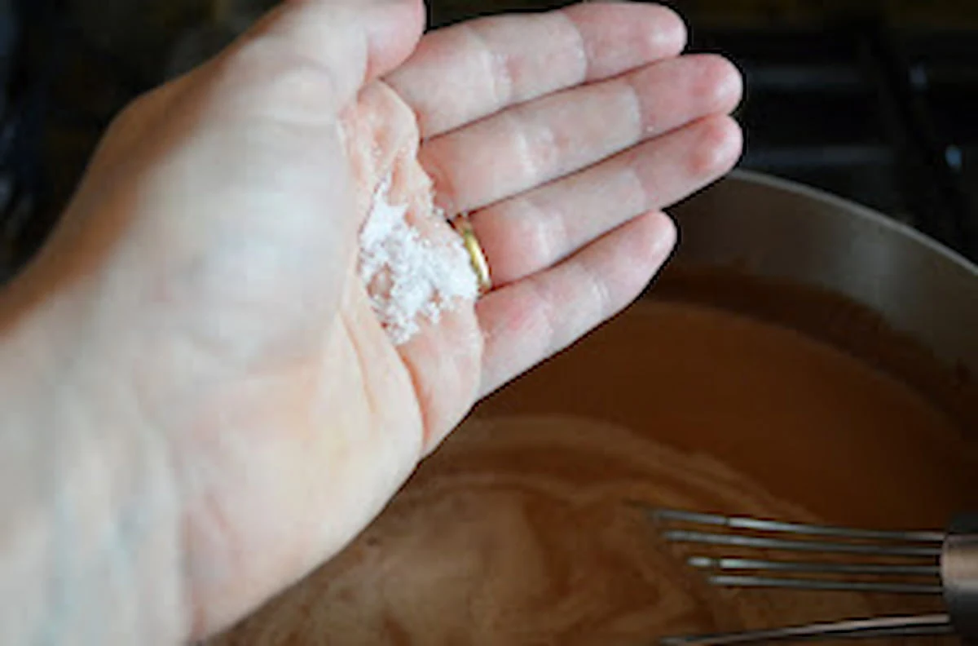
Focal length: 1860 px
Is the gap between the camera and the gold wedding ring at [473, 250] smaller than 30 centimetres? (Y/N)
N
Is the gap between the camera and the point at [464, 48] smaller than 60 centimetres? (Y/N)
Y
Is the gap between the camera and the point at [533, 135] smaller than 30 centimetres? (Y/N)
N
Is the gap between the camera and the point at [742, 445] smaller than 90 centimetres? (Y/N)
Y
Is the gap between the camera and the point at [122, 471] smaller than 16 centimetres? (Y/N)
N
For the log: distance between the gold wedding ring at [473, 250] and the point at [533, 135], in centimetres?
3.1 centimetres
